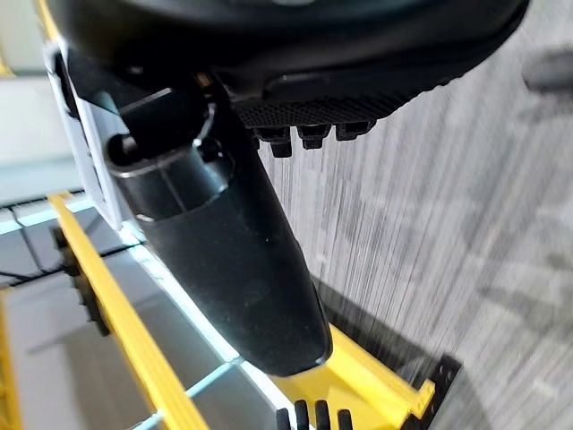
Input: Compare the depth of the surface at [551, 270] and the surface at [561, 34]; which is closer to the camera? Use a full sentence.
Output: Weighing the surface at [551, 270] against the surface at [561, 34] for camera distance, the nearer is the surface at [561, 34].
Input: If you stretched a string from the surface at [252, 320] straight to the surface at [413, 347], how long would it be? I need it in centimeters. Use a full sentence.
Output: The distance of the surface at [252, 320] from the surface at [413, 347] is about 91.4cm.
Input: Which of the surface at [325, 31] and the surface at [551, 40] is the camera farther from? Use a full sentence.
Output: Between the surface at [325, 31] and the surface at [551, 40], the one lying at greater depth is the surface at [551, 40].
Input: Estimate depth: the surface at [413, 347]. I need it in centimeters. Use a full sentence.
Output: The surface at [413, 347] has a depth from the camera of 82.3cm.
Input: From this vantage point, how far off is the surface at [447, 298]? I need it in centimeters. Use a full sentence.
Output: The picture puts the surface at [447, 298] at a depth of 70.2cm.
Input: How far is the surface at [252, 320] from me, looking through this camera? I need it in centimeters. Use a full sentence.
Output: In camera coordinates, the surface at [252, 320] has a depth of 7.8cm.
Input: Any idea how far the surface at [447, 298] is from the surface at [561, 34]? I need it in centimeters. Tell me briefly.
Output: Straight-line distance, the surface at [447, 298] to the surface at [561, 34]: 57.7cm.
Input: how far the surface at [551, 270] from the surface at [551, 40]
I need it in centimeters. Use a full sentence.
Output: A straight line from the surface at [551, 270] to the surface at [551, 40] would be 41.6cm long.
